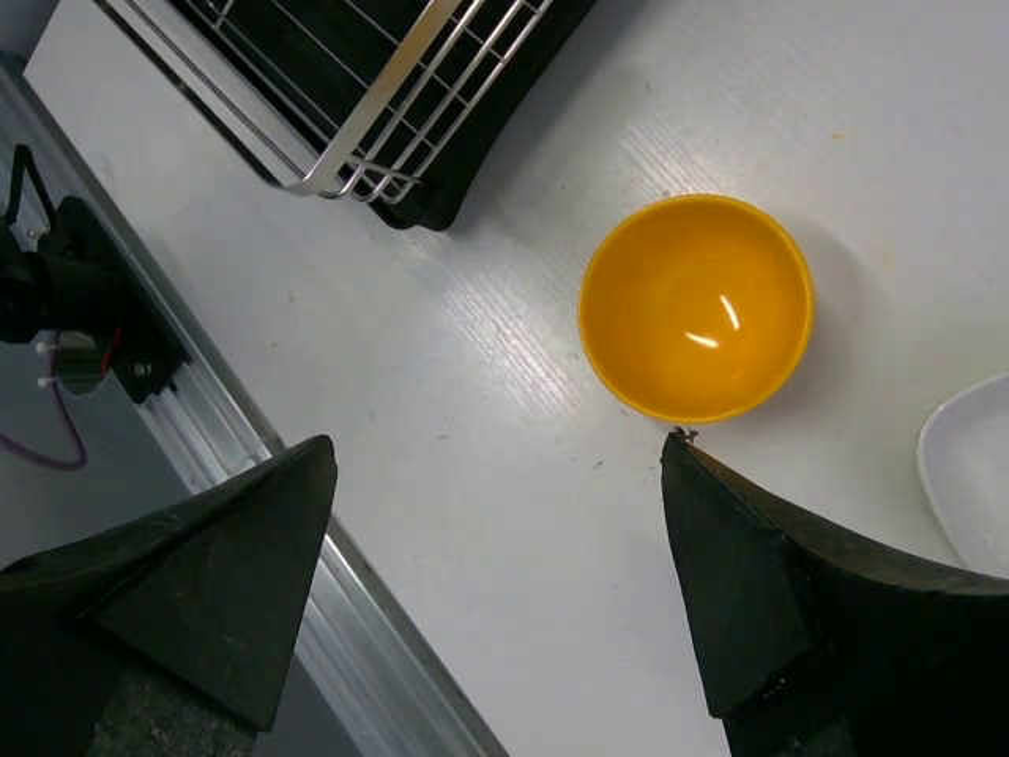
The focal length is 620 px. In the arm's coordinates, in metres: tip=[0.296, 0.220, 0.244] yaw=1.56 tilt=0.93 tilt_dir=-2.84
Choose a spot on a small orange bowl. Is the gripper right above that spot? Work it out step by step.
Small orange bowl: pixel (696, 306)
Spot straight below the gripper: (646, 410)
Offset right in the image ≈ 0.019 m
Offset up in the image ≈ 0.055 m
Image right, in the arm's axes = (cos(yaw), sin(yaw)) = (cos(1.56), sin(1.56)) = (0.011, 1.000)
Image up, in the arm's axes = (-sin(yaw), cos(yaw)) = (-1.000, 0.011)
Move = offset right * image right + offset up * image up = 0.019 * (0.011, 1.000) + 0.055 * (-1.000, 0.011) = (-0.055, 0.020) m
New position = tip + move = (0.296, 0.220) + (-0.055, 0.020) = (0.241, 0.240) m
Distance to move = sqrt((-0.055)^2 + 0.020^2) = 0.059 m
Lined up (within 0.02 m)? 0.059 >= 0.02, so no
